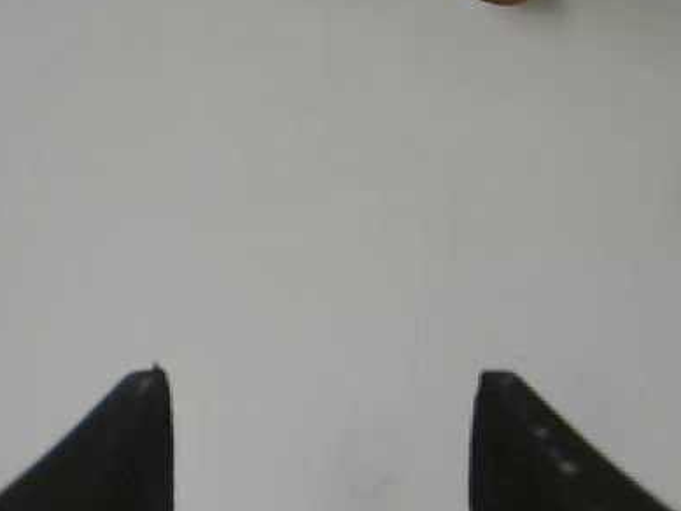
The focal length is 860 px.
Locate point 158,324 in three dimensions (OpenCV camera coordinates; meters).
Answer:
(-0.078, 0.030, 0.369)

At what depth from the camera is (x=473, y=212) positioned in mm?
422

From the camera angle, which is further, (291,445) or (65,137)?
(65,137)

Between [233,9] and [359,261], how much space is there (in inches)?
7.19

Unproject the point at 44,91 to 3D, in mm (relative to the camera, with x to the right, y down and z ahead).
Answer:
(-152, -84, 435)

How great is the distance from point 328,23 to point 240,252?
16.7 centimetres

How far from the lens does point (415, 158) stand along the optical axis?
0.437 meters

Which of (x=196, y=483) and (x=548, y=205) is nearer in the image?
(x=196, y=483)

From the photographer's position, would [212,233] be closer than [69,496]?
No

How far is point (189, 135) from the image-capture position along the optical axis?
1.410 feet

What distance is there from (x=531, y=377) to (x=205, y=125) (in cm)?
20.1

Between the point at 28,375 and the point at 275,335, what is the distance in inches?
4.03

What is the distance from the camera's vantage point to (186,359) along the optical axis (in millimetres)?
361

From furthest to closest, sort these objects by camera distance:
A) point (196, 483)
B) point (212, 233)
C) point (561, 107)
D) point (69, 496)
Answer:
point (561, 107), point (212, 233), point (196, 483), point (69, 496)

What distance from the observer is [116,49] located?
1.499 ft

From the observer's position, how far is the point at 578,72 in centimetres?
48.6

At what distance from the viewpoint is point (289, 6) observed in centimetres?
49.1

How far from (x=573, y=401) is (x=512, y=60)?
0.678 feet

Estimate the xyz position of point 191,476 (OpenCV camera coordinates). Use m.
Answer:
(-0.057, 0.085, 0.335)

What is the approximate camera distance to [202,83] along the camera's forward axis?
451 mm

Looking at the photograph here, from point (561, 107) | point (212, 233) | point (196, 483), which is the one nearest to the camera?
point (196, 483)

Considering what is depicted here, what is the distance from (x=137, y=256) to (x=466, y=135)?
7.16 inches

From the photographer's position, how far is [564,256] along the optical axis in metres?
0.413
